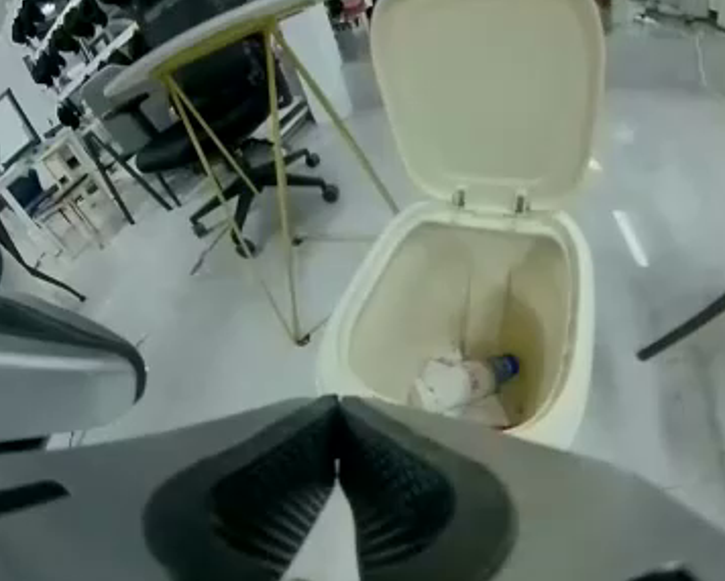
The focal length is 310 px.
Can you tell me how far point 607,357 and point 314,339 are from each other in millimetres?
663

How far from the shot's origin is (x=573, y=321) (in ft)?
0.716

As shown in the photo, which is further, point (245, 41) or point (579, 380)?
point (245, 41)

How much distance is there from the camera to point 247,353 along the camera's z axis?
0.786 metres

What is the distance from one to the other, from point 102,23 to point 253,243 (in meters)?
1.688

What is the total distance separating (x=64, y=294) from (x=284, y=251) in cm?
138.4

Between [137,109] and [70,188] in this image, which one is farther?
[70,188]

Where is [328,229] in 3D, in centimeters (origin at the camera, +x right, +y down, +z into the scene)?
(-11.3, -20.6, 102.2)

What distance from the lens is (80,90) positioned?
32.72 inches

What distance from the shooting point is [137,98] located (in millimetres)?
806

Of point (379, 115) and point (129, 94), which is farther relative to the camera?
point (379, 115)

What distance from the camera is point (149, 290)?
1079 millimetres

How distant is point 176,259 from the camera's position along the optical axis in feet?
3.831

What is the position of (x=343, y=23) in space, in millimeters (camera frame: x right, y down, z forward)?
(-305, -4793, 4324)

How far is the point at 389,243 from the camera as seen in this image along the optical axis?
1.033 feet

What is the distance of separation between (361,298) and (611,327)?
63.9 cm

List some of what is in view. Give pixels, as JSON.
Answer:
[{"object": "bin", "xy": [565, 314]}]

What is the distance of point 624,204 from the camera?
763 mm
